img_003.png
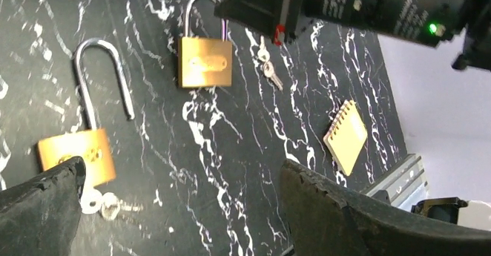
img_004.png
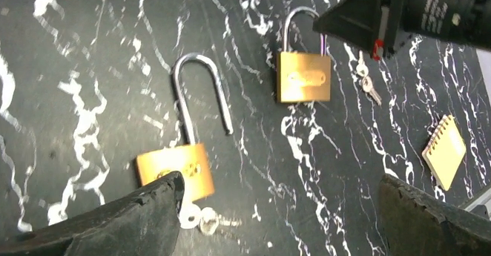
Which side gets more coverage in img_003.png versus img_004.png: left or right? right
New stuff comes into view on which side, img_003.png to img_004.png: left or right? left
